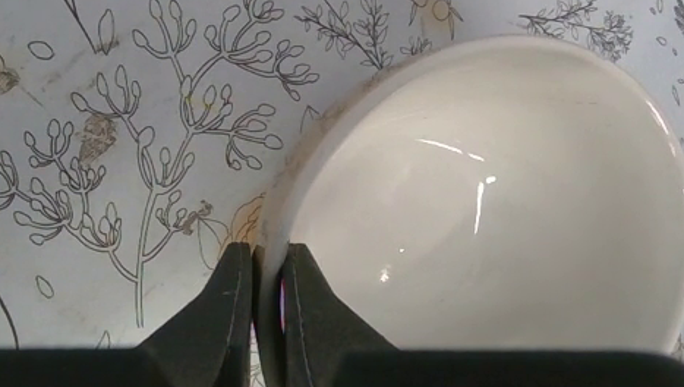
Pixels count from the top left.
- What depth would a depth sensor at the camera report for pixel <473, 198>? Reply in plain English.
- 0.198 m, roughly.
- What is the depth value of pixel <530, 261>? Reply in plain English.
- Approximately 0.197 m.
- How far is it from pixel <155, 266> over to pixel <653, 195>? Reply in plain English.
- The distance is about 0.139 m.
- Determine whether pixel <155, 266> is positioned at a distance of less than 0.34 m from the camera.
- Yes
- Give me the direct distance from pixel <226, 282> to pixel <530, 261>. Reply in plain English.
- It's about 0.115 m.
